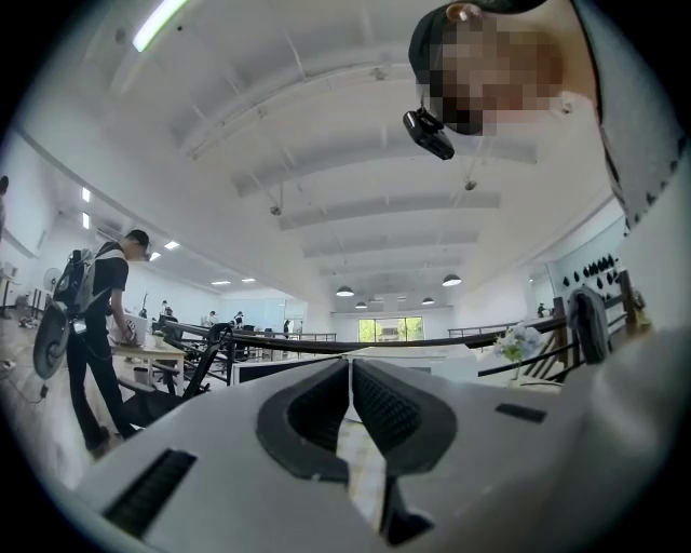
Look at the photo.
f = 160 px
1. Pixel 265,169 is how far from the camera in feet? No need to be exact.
8 ft
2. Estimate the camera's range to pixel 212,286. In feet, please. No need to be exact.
18 ft
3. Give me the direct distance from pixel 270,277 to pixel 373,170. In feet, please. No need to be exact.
11 ft
